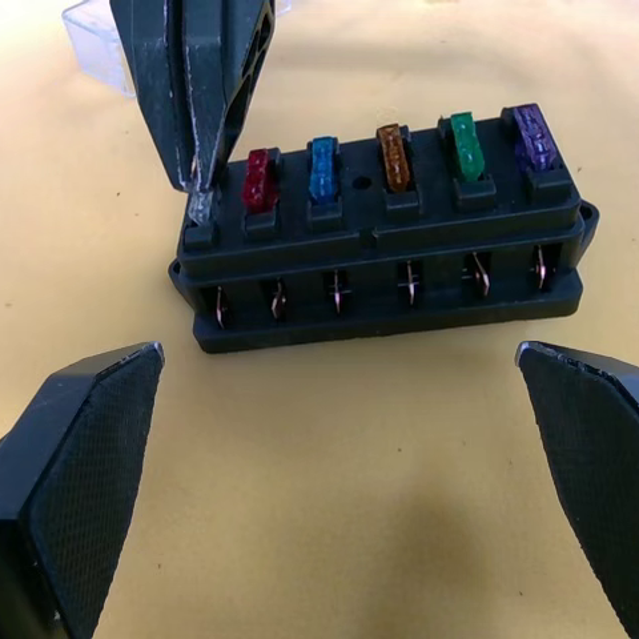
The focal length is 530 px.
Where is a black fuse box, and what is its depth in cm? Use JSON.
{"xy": [453, 252], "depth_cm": 12.1}
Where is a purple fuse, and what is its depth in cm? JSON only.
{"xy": [535, 147], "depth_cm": 11.9}
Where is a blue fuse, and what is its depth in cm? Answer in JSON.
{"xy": [322, 179], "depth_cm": 12.3}
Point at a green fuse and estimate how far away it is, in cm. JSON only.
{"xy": [470, 159], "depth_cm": 11.9}
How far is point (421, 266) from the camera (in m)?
0.12
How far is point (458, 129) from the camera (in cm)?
12.4
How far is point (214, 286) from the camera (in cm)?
12.8
